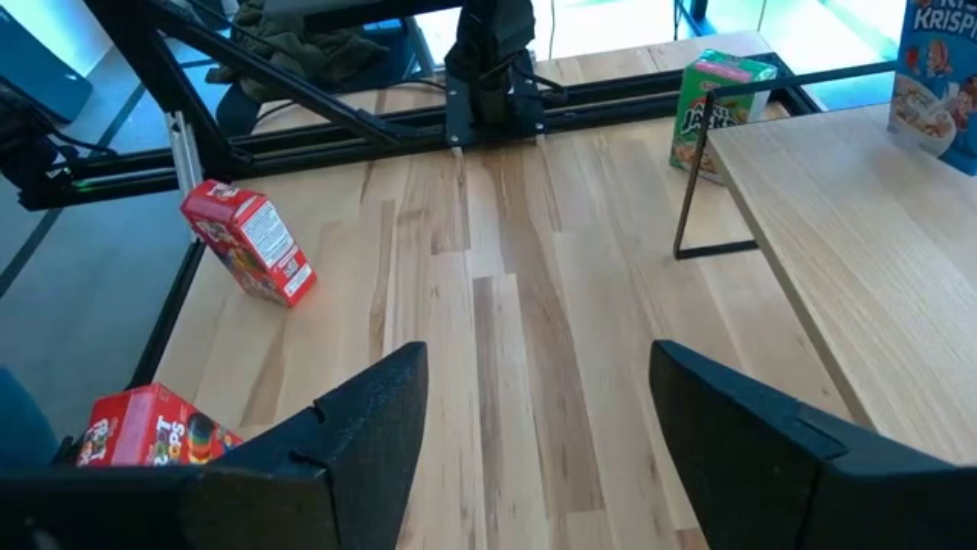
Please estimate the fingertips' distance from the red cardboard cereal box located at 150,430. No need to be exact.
31 cm.
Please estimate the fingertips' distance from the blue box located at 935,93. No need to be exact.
35 cm.
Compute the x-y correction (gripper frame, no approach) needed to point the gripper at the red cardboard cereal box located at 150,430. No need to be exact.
Left: 23 cm, down: 14 cm.
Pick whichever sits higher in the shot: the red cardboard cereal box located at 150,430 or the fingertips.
The fingertips.
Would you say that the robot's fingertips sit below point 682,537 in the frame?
No.
